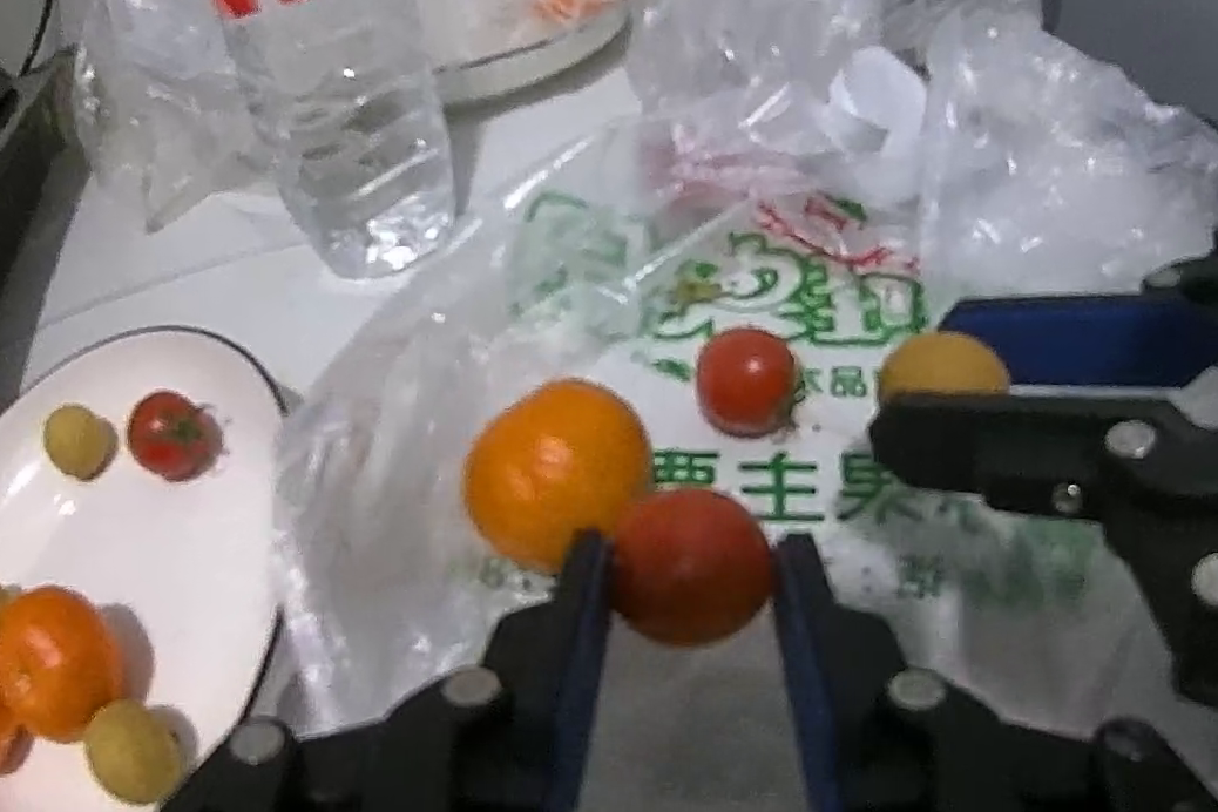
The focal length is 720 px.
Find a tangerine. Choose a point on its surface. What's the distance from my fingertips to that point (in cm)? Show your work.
Where the fingertips would meet: at (685, 563), depth ≈ 13.1 cm
Tangerine: at (553, 469), depth ≈ 14.1 cm
Ahead = object depth - fingertip depth = 14.1 - 13.1 = 1.0 cm
Right of the fingertips ≈ -2.6 cm
Down from the fingertips ≈ -1.6 cm
Straight-line distance = √(ahead² + right² + down²) = √(1.0² + (-2.6)² + (-1.6)²) = 3.2 cm
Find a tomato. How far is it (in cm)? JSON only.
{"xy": [694, 569], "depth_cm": 11.2}
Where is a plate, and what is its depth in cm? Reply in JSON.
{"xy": [107, 557], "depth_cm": 16.3}
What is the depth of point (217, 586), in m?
0.158
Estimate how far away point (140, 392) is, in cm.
18.8
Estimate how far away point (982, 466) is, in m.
0.105
